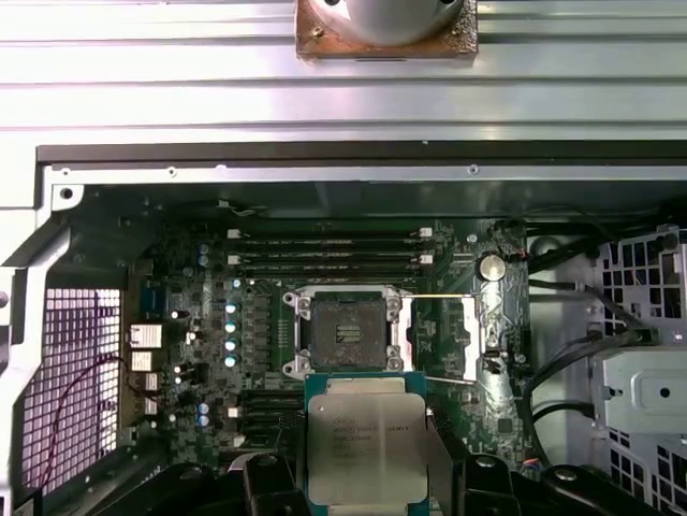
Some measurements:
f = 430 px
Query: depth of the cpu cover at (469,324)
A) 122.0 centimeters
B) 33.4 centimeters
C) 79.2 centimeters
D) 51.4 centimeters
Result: B
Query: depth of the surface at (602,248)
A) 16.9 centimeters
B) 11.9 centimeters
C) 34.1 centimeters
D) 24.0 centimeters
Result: C
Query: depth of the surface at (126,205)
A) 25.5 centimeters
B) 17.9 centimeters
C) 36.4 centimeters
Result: A
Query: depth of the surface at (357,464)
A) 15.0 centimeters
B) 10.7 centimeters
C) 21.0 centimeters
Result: A
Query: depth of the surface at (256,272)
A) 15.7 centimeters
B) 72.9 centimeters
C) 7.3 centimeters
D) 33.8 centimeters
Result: D
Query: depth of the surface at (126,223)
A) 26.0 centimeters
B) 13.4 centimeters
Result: A
